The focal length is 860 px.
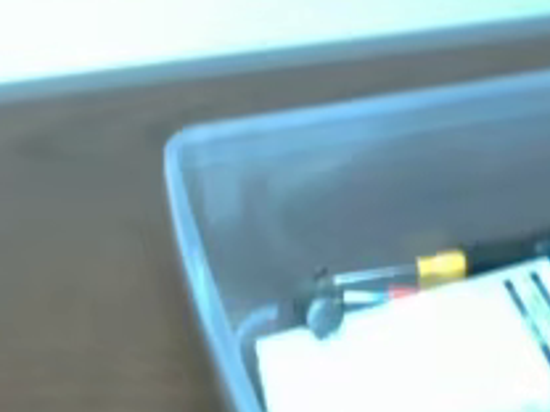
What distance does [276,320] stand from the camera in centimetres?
42.5

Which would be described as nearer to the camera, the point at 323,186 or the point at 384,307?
the point at 384,307

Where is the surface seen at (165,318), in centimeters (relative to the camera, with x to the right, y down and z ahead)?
(-5.6, 5.7, 43.0)

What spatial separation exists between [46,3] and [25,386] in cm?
31.6

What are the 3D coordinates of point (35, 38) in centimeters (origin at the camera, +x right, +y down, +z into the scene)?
(-17.2, -11.9, 61.7)

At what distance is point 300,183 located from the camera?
407 mm

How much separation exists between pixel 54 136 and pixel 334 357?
0.296m

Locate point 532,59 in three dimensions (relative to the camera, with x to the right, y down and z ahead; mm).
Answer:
(182, -103, 653)

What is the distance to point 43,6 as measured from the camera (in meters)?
0.607

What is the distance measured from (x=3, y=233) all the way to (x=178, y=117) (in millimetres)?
158

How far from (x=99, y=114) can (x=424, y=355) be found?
33.1cm

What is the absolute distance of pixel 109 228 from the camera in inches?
19.34

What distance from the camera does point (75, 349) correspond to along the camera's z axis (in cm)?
40.9

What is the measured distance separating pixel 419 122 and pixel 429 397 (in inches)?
5.19

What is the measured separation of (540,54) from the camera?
66.0 centimetres

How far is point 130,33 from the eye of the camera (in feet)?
2.072

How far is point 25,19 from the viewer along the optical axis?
0.609 meters

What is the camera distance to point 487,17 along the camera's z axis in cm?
69.4

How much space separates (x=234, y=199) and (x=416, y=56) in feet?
0.988
